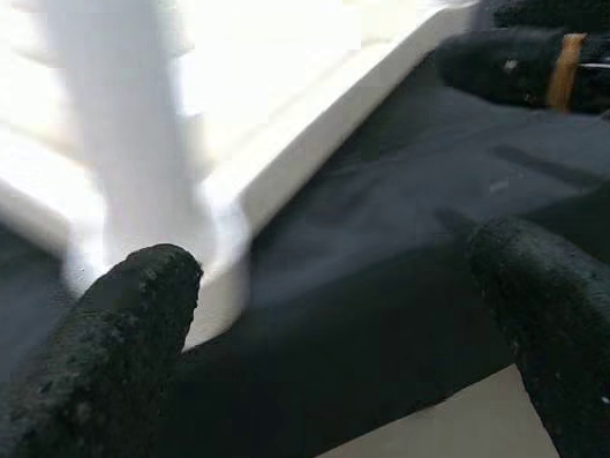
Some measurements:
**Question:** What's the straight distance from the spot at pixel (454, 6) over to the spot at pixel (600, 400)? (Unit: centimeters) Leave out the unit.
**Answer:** 35.9

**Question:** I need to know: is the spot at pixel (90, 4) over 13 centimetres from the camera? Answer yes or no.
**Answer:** no

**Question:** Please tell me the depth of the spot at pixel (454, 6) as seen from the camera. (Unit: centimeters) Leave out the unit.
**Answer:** 35.5

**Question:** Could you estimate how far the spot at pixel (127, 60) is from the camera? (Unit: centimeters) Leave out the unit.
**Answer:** 11.2

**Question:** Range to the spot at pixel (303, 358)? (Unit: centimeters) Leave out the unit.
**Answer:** 19.7

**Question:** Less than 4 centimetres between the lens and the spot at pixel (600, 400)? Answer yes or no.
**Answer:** no

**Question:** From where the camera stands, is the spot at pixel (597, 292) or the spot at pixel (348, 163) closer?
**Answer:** spot at pixel (597, 292)

